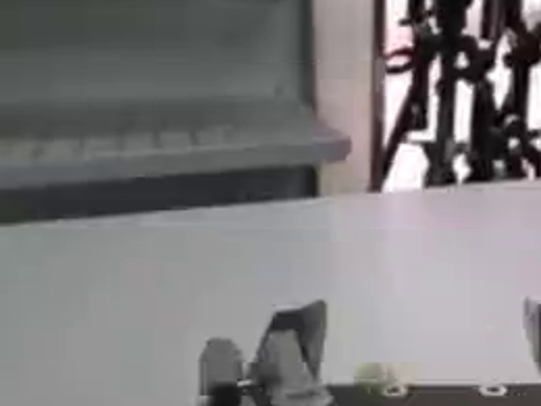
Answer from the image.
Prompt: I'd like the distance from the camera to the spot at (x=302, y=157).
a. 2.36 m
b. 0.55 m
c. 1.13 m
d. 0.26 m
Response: c

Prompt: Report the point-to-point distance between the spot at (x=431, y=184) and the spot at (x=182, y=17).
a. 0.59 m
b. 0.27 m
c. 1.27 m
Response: a

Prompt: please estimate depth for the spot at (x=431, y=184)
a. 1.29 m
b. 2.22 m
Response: a

